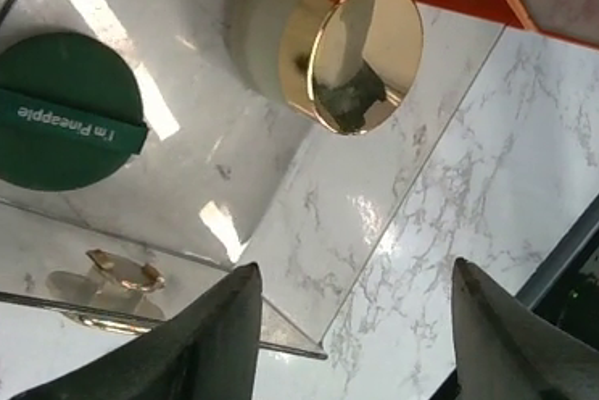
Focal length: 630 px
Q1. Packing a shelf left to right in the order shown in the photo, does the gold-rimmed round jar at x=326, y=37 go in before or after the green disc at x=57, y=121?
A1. After

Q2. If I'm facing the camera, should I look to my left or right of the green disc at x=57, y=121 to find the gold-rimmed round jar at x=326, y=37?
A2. Left

